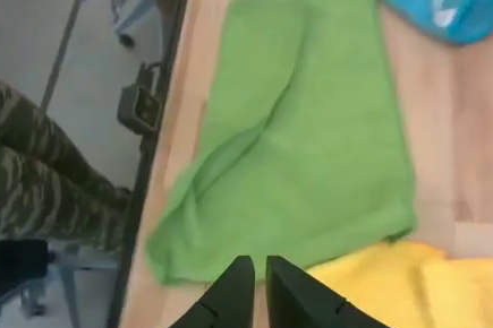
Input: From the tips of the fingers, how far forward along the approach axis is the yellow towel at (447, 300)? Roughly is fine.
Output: To be level with the yellow towel at (447, 300), the gripper must still advance 14 cm.
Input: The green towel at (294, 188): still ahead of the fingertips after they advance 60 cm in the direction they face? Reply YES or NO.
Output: NO
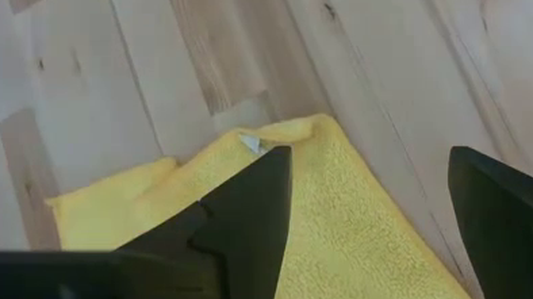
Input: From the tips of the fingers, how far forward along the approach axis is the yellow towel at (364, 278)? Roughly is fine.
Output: To be level with the yellow towel, the gripper must still advance 10 cm.
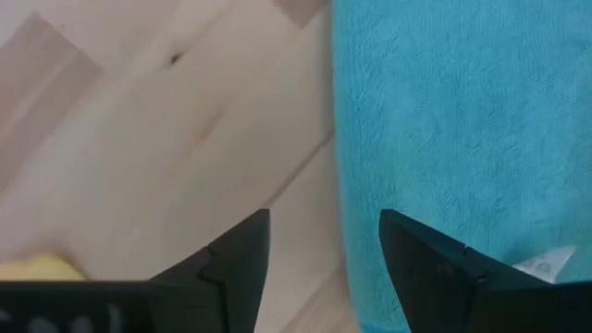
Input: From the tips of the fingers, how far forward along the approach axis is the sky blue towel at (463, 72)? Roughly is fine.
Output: To be level with the sky blue towel, the gripper must still advance 5 cm.
